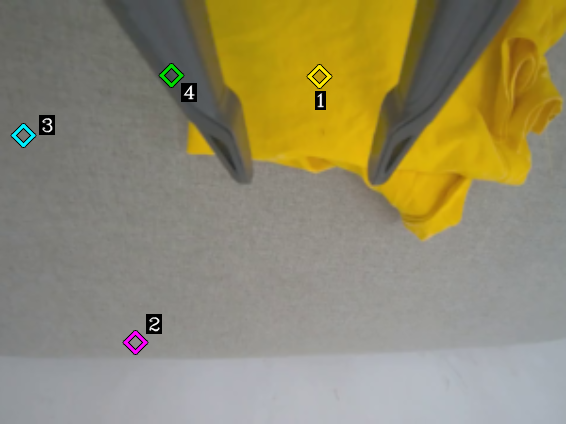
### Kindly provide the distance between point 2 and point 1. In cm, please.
34.2 cm

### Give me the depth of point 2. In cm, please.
33.9 cm

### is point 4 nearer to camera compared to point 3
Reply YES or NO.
YES

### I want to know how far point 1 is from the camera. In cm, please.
15.1 cm

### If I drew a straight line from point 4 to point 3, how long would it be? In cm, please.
19.0 cm

